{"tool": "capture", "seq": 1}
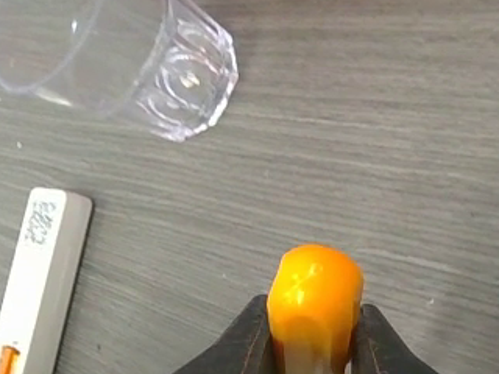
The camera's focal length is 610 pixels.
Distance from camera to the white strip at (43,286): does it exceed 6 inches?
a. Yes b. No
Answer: a
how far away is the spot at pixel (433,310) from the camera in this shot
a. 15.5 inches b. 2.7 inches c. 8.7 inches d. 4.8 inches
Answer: c
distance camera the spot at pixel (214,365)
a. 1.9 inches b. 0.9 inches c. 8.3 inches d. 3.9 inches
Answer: d
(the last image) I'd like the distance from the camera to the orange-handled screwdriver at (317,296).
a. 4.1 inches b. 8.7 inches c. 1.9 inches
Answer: a
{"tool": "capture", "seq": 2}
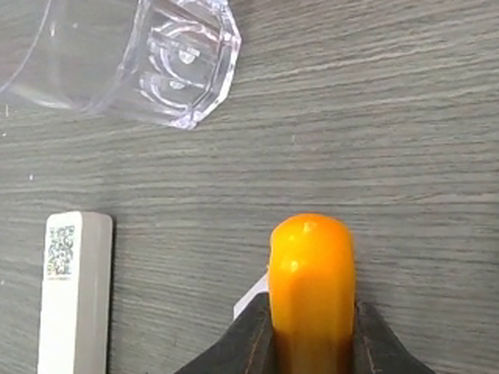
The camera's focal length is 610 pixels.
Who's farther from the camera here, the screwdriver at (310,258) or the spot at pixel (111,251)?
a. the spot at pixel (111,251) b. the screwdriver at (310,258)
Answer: a
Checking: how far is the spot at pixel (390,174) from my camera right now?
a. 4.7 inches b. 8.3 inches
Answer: b
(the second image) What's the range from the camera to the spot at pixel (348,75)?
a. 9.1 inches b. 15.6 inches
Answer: a
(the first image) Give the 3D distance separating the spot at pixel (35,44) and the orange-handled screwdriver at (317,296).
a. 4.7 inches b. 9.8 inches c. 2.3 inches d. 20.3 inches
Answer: b
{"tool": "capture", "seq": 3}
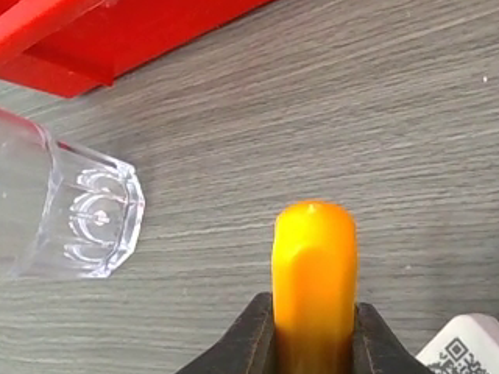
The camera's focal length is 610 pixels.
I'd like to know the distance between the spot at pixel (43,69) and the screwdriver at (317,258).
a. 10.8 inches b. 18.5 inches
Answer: a
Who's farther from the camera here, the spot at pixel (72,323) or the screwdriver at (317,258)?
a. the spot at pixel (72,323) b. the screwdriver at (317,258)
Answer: a
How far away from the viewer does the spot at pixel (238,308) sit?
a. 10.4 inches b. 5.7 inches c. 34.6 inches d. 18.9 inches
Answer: a
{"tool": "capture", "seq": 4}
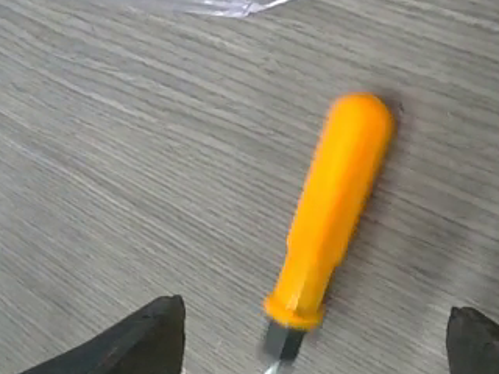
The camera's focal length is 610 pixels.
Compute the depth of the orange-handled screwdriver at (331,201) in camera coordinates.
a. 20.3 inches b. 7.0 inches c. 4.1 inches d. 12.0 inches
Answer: b
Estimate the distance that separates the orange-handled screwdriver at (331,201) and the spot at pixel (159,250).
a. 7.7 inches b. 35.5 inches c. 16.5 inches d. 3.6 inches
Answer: d
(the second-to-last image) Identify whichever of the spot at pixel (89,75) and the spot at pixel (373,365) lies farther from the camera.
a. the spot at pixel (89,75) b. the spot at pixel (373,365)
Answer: a
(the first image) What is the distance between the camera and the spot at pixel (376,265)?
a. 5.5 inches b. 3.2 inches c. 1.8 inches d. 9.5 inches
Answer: d
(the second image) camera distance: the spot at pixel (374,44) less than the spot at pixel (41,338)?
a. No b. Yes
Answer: b
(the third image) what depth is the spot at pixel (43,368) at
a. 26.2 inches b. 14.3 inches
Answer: b
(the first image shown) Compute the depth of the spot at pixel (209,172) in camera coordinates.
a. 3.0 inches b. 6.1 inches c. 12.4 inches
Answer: c
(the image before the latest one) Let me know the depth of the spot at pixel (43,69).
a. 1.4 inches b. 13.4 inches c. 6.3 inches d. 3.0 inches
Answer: b
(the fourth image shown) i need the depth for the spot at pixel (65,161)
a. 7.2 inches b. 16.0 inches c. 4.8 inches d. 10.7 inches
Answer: d
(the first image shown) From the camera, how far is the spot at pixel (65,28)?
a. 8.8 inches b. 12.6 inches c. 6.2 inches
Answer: b
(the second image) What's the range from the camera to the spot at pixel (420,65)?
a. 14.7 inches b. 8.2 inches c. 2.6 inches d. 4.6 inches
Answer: b
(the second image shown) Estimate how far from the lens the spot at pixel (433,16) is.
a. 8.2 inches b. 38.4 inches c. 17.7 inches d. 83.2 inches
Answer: a
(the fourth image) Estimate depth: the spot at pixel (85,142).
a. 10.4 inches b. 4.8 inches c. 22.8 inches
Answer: a
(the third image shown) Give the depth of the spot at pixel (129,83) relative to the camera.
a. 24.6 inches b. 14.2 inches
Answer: b
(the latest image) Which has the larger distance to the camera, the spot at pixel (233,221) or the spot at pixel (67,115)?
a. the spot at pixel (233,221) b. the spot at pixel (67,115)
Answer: b
